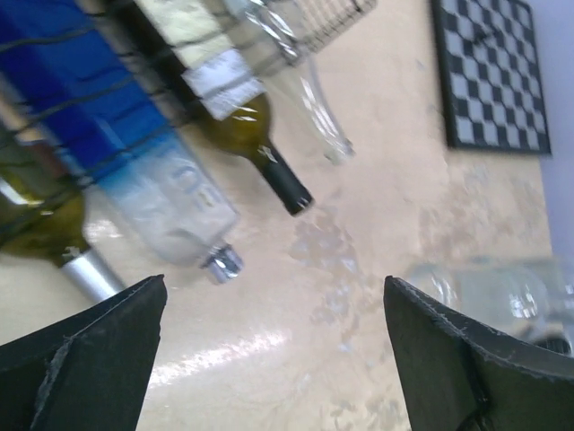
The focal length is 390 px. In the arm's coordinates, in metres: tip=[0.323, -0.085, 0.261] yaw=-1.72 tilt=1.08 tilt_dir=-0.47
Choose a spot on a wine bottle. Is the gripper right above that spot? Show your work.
Wine bottle: pixel (123, 147)
Where the gripper would land: (145, 278)
Offset right in the image ≈ -0.037 m
Offset up in the image ≈ 0.098 m
Image right, in the arm's axes = (cos(yaw), sin(yaw)) = (cos(-1.72), sin(-1.72)) = (-0.149, -0.989)
Image up, in the arm's axes = (-sin(yaw), cos(yaw)) = (0.989, -0.149)
Move = offset right × image right + offset up × image up = -0.037 × (-0.149, -0.989) + 0.098 × (0.989, -0.149) = (0.102, 0.022) m
Target = tip + move = (0.323, -0.085) + (0.102, 0.022) = (0.425, -0.063) m
Length of the move = √(0.102² + 0.022²) = 0.104 m
Lined up (within 0.02 m)? 0.104 ≥ 0.02, so no
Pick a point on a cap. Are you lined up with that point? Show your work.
Cap: pixel (223, 264)
Where the gripper would land: (145, 278)
Offset right in the image ≈ 0.052 m
Offset up in the image ≈ 0.013 m
Image right, in the arm's axes = (cos(yaw), sin(yaw)) = (cos(-1.72), sin(-1.72)) = (-0.149, -0.989)
Image up, in the arm's axes = (-sin(yaw), cos(yaw)) = (0.989, -0.149)
Move = offset right × image right + offset up × image up = 0.052 × (-0.149, -0.989) + 0.013 × (0.989, -0.149) = (0.005, -0.053) m
Target = tip + move = (0.323, -0.085) + (0.005, -0.053) = (0.328, -0.138) m
Length of the move = √(0.005² + (-0.053)²) = 0.053 m
Lined up (within 0.02 m)? 0.053 ≥ 0.02, so no
